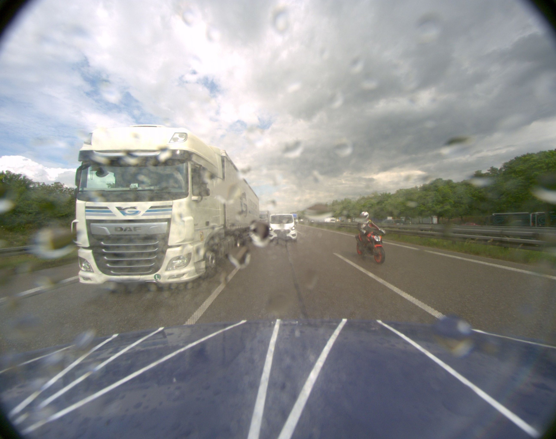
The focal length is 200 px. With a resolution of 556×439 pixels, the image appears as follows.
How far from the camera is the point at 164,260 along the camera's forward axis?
12.9ft

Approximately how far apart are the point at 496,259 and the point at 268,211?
4189 centimetres

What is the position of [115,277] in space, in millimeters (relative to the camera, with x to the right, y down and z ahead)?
(-3320, 1122, 3950)

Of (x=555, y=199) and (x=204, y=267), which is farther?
(x=555, y=199)

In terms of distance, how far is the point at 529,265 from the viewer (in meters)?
5.62

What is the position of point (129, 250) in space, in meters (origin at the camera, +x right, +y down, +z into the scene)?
(-3.06, 0.60, 3.99)

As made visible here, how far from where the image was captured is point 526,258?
5.88 metres

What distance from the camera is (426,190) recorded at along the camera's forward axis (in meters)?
49.3

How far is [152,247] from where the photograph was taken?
3.94 meters

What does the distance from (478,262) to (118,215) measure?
35.3ft

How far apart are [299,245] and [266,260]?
422 centimetres

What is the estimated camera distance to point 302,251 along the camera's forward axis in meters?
9.77

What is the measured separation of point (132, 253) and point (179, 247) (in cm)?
89

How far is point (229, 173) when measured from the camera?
7.68 meters

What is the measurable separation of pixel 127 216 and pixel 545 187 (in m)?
45.2

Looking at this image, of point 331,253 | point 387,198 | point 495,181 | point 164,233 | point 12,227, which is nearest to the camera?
point 164,233

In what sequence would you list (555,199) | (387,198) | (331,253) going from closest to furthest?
(331,253) < (555,199) < (387,198)

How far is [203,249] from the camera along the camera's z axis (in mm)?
4842

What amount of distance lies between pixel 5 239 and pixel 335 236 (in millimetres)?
21669

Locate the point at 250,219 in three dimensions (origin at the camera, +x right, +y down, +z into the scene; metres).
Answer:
(-1.93, -0.13, 13.17)

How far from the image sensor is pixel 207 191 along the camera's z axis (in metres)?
5.30

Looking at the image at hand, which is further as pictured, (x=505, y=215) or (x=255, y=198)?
(x=505, y=215)

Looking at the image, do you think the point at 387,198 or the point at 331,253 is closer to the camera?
the point at 331,253
